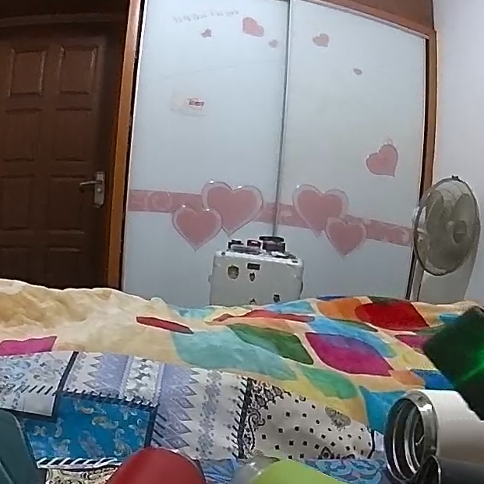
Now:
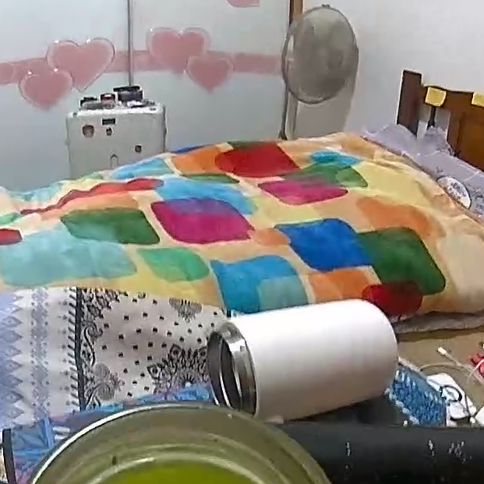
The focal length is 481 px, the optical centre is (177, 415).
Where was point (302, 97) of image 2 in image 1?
[428, 267]
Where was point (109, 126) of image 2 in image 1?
[253, 271]
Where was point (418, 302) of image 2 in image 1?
out of view
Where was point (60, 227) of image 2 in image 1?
[228, 331]
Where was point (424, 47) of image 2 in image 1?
out of view
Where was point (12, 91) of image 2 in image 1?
[166, 221]
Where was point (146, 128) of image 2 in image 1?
[286, 280]
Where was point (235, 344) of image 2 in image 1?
[424, 407]
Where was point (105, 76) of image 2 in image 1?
[252, 224]
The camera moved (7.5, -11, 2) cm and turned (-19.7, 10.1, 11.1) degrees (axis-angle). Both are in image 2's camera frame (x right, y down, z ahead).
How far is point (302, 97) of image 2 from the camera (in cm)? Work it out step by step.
Match in image 1: (428, 267)
Lens distortion: too large to triangulate
Depth by eye ≈ 149.5 cm
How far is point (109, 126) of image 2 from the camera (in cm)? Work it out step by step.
Match in image 1: (253, 271)
Lens distortion: too large to triangulate
Depth by eye ≈ 149.2 cm
